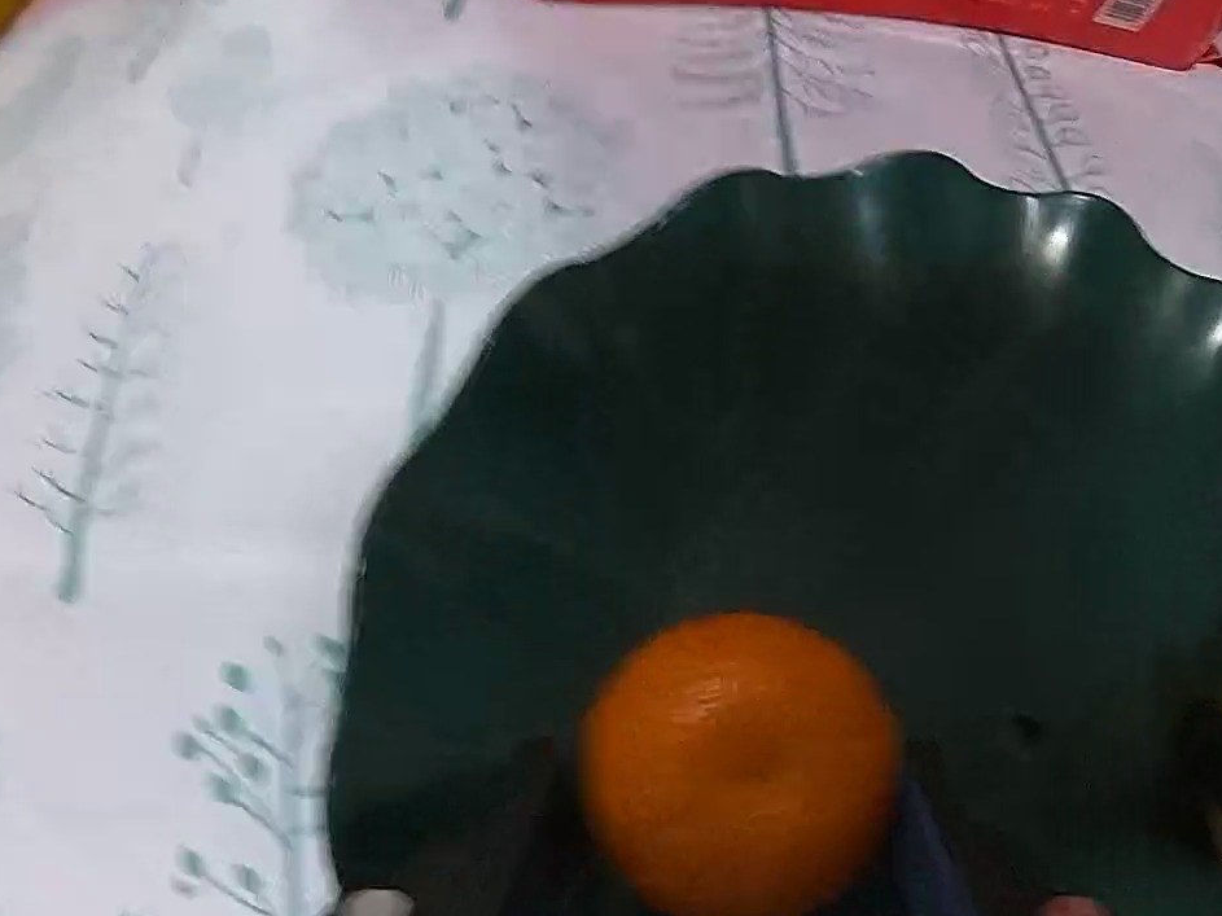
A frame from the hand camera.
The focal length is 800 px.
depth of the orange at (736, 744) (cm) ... 9.8
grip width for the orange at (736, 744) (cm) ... 4.3
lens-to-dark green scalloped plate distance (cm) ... 15.6
